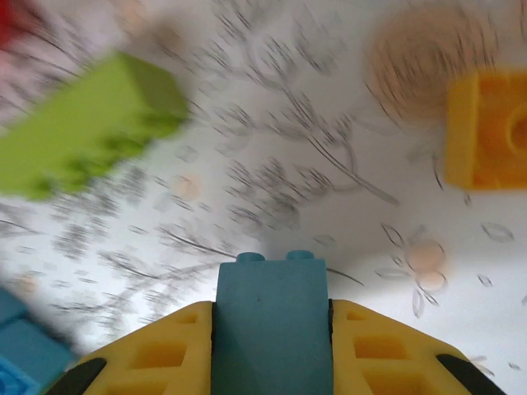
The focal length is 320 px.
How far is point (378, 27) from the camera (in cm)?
10.3
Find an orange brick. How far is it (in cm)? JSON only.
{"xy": [486, 132], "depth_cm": 8.4}
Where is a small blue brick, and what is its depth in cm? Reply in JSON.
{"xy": [272, 316], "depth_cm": 8.6}
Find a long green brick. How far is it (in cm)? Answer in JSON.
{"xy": [83, 136], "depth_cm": 9.6}
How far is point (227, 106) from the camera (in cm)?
11.8
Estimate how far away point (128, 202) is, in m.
0.133
